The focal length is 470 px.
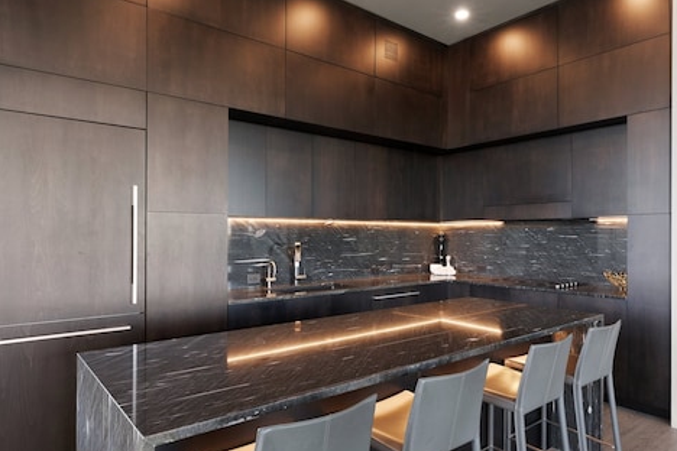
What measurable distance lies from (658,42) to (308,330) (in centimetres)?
329

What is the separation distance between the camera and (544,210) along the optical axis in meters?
4.27

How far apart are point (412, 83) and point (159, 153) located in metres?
2.69

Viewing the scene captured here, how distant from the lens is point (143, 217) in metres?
2.98

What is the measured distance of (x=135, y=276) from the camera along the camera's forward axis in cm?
292

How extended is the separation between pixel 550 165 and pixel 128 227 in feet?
11.8

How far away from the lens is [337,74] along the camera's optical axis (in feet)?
13.4

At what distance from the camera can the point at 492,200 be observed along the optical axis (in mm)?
4779

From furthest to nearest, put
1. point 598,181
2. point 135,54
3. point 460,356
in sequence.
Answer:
1. point 598,181
2. point 135,54
3. point 460,356

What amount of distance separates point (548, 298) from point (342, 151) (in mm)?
2250

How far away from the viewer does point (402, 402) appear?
1.92 metres

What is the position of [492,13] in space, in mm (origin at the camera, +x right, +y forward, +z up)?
(1410, 4341, 1930)

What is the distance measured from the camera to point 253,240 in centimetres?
419

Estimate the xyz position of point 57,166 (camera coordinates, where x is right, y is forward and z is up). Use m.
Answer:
(-1.61, 2.71, 0.33)

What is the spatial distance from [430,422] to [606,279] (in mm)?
3461

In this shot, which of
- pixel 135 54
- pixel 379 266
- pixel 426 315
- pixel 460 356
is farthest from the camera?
pixel 379 266

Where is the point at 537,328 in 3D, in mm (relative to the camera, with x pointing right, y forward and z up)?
(944, 2178, -492)

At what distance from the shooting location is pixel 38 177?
105 inches

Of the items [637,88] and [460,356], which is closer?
[460,356]

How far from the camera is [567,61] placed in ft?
13.1

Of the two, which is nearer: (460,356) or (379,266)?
(460,356)

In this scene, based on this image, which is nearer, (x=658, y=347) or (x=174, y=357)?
(x=174, y=357)

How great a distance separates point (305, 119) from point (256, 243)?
119 centimetres
